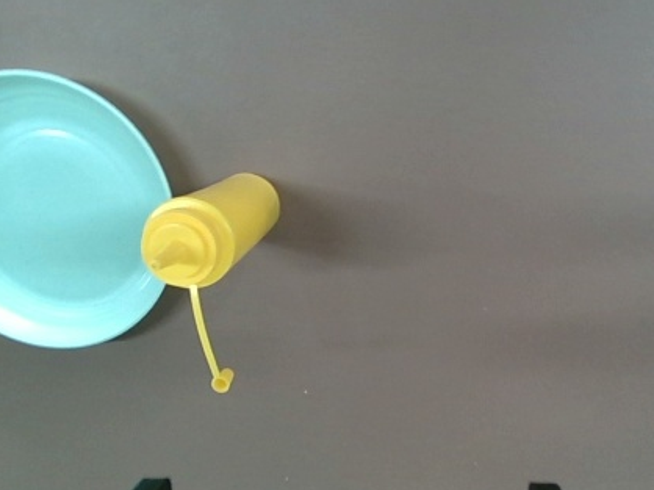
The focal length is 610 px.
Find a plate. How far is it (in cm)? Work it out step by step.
Position in the image: (32, 182)
Edges: (24, 341), (43, 73)
Size in pixels = √((43 - 24)² + (341 - 73)²) = 269 px
Actual size ≈ 19.8 cm
Distance from the camera = focal length × actual size / size in pixels = 610 × 19.8 / 269 = 44.9 cm
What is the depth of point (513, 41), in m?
0.40
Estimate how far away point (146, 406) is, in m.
0.49
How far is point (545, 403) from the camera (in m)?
0.47
